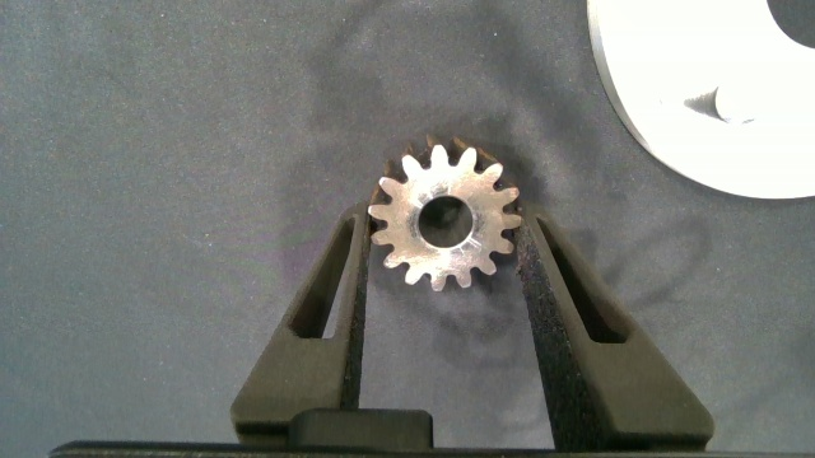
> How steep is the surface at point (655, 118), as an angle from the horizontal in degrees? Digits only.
8
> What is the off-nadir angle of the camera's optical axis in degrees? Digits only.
21
